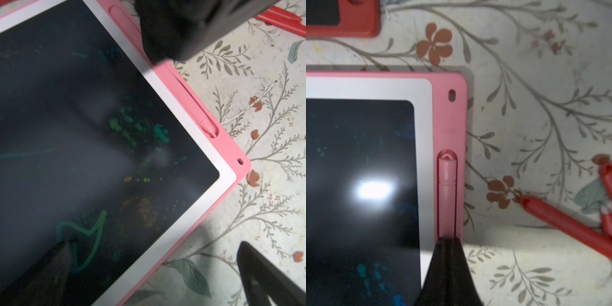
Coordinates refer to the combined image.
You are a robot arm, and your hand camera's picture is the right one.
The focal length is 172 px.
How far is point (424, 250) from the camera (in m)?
0.10
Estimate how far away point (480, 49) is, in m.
0.07
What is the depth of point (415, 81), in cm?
7.5
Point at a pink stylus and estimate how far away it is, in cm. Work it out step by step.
Position in the image: (447, 196)
Endpoints: (447, 149), (447, 236)
Size in pixels = 236 - 149 = 87 px
True size ~ 4.6 cm
Distance from the camera = focal length * true size / size in pixels = 172 * 4.6 / 87 = 9.1 cm
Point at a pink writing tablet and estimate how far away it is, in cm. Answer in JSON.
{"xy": [422, 90], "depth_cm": 7.6}
